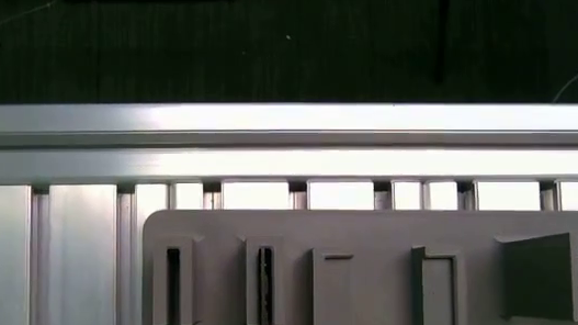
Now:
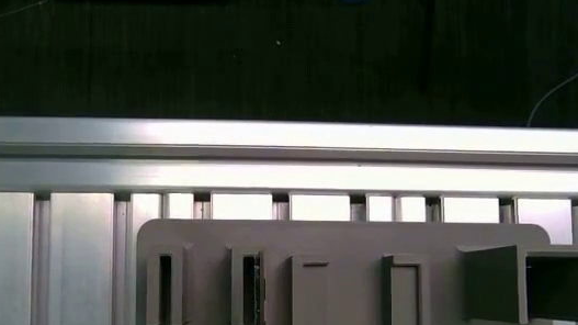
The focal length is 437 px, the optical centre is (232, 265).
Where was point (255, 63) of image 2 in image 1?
[265, 58]
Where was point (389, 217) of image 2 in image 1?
[417, 205]
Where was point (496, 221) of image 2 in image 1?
[537, 207]
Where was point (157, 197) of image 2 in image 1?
[163, 187]
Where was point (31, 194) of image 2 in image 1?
[28, 187]
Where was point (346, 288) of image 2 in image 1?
[371, 283]
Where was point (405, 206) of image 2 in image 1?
[434, 193]
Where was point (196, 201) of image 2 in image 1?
[206, 191]
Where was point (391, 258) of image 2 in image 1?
[422, 250]
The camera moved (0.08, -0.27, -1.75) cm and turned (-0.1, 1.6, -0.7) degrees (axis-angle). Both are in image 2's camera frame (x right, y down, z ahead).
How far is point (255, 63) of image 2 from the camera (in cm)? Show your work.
Match in image 1: (265, 58)
Lens distortion: small
With the camera's turn undone = (265, 58) rotated by (0.1, -1.6, 0.7) degrees = (255, 58)
Disparity in y = 58 - 63 = -5 px, too small to triangulate
Estimated depth ≈ 105.2 cm
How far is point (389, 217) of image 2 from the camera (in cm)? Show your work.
Match in image 1: (417, 205)
Lens distortion: small
With the camera's turn undone = (417, 205) rotated by (0.1, -1.6, 0.7) degrees = (404, 207)
Disparity in x = 404 - 389 = 15 px
Pixels from centre = 404 - 232 = 172 px
Depth = (focal length × move right - pixels from centre × move ahead) / disparity = (437 × 0.08 - 172 × (-1.75)) / 15 = (34.96 - (-301)) / 15 = 335.96 / 15 = 22.4 cm
